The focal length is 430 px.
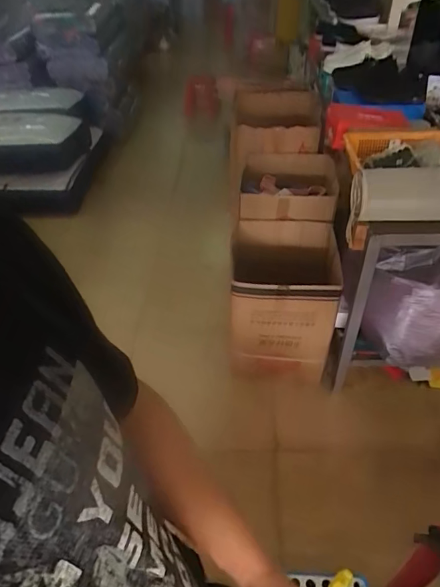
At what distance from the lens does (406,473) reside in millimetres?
1492

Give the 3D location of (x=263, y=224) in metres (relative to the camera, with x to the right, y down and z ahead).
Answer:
(0.172, -0.272, 1.674)

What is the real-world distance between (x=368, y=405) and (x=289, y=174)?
107.8cm

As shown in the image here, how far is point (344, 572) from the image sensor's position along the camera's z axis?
94.1cm

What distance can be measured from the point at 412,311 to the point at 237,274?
70.6cm

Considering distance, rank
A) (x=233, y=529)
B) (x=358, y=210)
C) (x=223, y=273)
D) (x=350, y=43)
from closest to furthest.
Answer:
(x=233, y=529) → (x=358, y=210) → (x=223, y=273) → (x=350, y=43)

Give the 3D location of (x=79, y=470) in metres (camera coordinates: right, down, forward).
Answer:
(-0.080, 0.100, 0.242)

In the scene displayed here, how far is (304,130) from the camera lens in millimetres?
1886

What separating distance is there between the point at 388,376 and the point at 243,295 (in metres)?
0.793

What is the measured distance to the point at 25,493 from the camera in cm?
21.1

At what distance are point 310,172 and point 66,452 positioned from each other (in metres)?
1.914

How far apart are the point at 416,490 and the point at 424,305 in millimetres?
625

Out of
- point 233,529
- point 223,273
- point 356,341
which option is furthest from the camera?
point 223,273

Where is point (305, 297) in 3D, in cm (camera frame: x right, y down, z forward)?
(28.6, 1.2, 142.2)

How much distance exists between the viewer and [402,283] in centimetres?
149.1

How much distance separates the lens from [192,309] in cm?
210.9

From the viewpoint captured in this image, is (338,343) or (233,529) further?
(338,343)

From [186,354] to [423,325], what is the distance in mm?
1089

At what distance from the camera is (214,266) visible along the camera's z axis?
78.19 inches

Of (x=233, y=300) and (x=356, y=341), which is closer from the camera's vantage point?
(x=233, y=300)

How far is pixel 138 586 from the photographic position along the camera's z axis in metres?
0.279

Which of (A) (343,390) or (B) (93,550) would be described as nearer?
(B) (93,550)

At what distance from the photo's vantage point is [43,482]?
22.1cm
